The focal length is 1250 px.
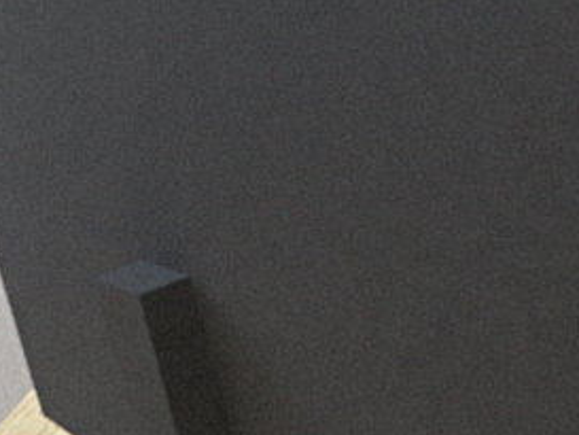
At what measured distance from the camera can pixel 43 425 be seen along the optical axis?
123.7 cm

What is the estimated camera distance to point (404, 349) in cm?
40.8

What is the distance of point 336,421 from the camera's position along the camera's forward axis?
47.0cm

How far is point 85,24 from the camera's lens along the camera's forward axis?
564 millimetres

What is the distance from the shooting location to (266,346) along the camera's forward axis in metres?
0.50
